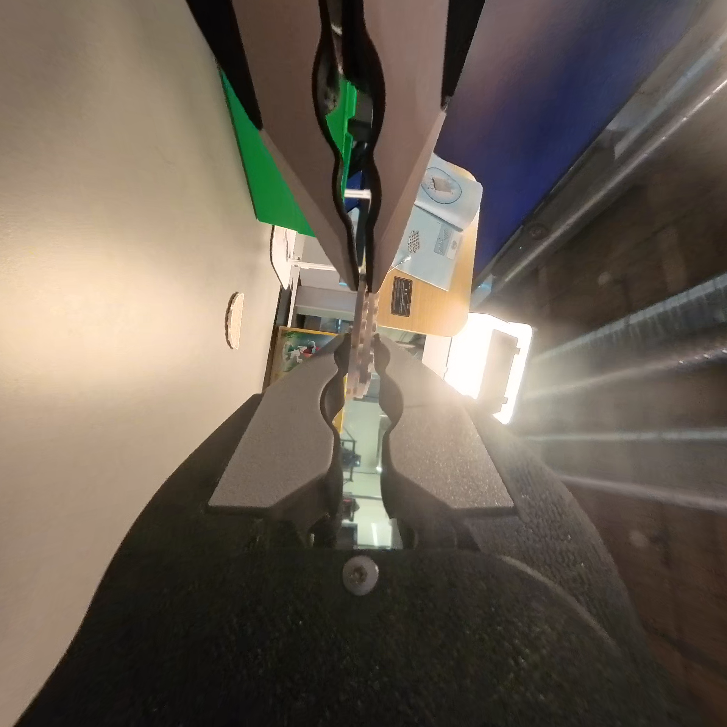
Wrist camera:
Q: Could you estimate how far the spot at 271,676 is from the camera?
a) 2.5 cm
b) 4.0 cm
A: b
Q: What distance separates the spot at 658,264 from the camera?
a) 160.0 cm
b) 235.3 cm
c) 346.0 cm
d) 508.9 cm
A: b
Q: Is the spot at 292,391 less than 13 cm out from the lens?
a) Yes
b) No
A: a
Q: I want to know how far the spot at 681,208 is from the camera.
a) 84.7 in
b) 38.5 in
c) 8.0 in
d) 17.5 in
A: a
